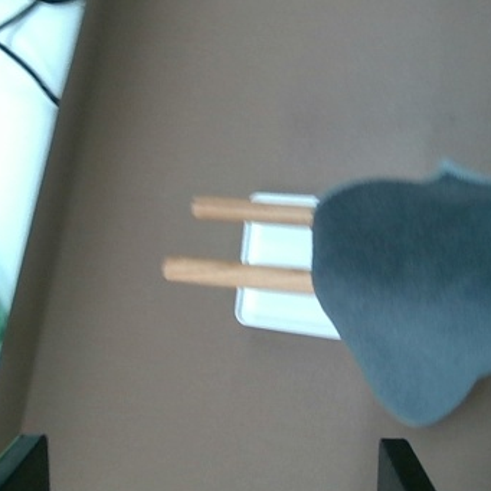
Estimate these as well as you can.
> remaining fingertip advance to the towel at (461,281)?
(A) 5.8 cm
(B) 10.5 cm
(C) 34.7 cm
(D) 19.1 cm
(B)
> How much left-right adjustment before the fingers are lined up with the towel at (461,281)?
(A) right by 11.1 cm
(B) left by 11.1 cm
(A)
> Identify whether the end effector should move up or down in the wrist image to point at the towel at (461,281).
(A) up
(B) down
(A)
